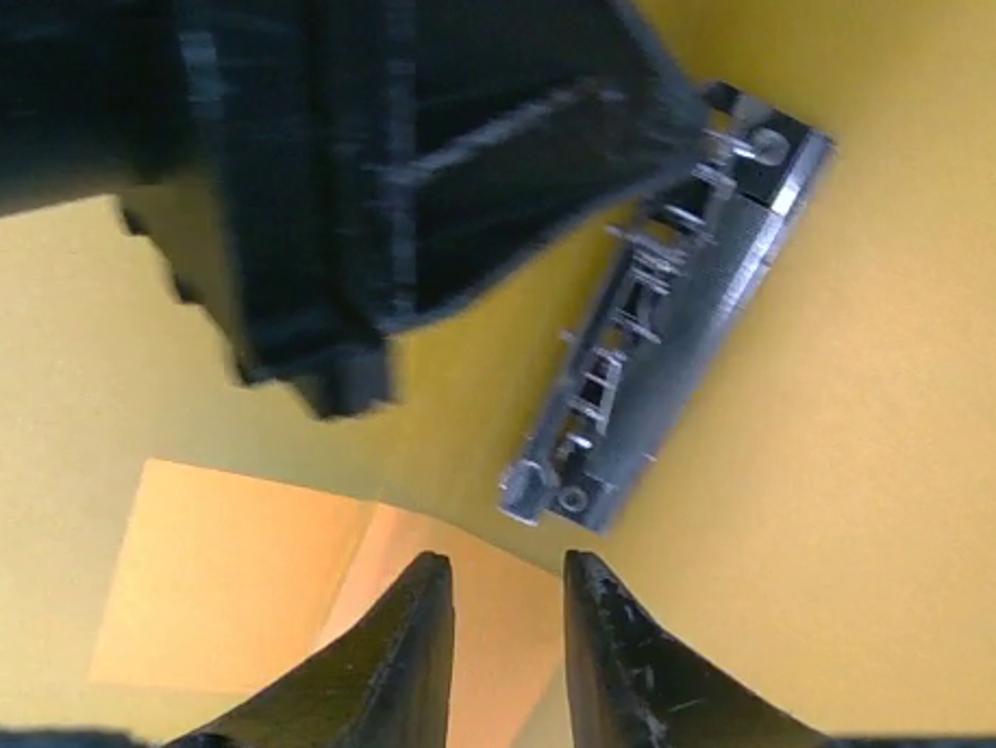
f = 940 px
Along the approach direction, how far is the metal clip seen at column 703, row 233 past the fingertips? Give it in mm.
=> 70
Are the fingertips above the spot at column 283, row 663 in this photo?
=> yes
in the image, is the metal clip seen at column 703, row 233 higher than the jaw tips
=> yes
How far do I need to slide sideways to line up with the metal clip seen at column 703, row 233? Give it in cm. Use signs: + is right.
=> 3.8
